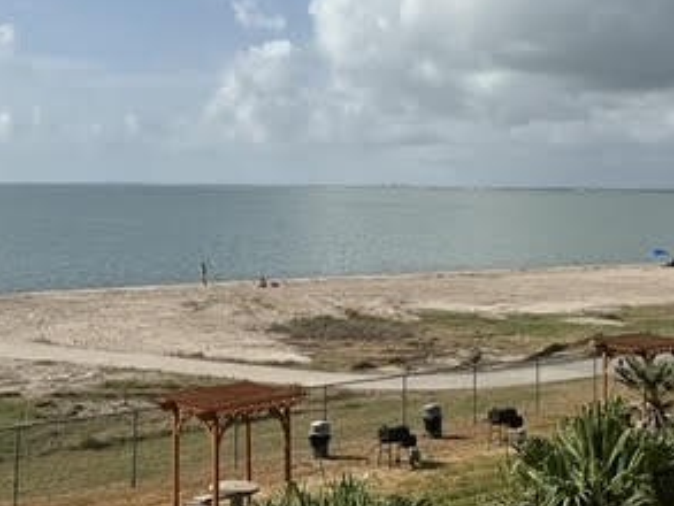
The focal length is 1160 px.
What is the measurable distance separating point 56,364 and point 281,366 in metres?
8.88

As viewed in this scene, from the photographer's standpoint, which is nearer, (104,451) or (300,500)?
(300,500)

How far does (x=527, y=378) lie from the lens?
3875 centimetres

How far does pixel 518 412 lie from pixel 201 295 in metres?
48.5

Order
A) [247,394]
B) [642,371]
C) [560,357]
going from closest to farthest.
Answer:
[642,371], [247,394], [560,357]

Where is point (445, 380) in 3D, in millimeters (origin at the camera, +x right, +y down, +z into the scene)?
(3555, 4192, 38714)

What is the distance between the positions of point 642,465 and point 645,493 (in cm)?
52

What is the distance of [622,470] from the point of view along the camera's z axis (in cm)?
1010

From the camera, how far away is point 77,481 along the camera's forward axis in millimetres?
25324

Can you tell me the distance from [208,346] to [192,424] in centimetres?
2133

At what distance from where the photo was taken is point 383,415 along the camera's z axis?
3249cm

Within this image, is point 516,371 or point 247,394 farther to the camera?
point 516,371

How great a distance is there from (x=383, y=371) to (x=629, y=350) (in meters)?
18.3

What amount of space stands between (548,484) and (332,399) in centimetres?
2593

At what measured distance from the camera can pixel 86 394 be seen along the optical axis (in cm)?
3782

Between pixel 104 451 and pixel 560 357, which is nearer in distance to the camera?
pixel 104 451

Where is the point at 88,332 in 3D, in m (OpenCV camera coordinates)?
(-12.39, 3.94, 57.74)

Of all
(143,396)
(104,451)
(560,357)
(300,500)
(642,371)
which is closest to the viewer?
(300,500)

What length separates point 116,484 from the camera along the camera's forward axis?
2478 cm

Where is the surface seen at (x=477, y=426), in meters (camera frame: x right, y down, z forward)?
(3.58, 4.42, 30.11)

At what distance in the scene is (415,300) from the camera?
77.4m

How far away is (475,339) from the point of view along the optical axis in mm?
56189

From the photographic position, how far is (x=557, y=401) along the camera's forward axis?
33.3 m
